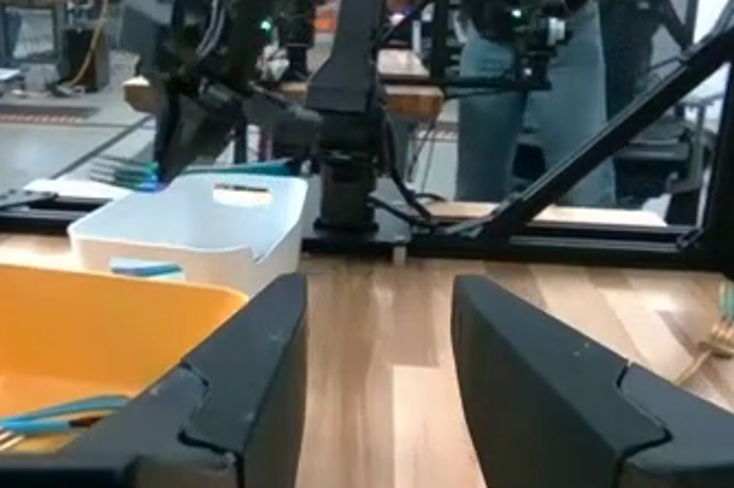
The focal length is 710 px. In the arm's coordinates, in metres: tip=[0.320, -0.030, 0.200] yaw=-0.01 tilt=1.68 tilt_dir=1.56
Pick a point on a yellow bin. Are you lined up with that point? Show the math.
Yellow bin: at (3, 341)
Spot straight below the gripper: below the image
Error right in the image: about -0.212 m
Error up in the image: about 0.322 m
Image right, in the arm's axes = (cos(yaw), sin(yaw)) = (cos(-0.01), sin(-0.01)) = (1.000, -0.010)
Image up, in the arm's axes = (-sin(yaw), cos(yaw)) = (0.010, 1.000)
Move = error right * image right + error up * image up = -0.212 * (1.000, -0.010) + 0.322 * (0.010, 1.000) = (-0.209, 0.324) m
Target = tip + move = (0.320, -0.030) + (-0.209, 0.324) = (0.111, 0.294) m
Distance to move = sqrt((-0.209)^2 + 0.324^2) = 0.386 m
Lined up (within 0.02 m)? 0.386 >= 0.02, so no
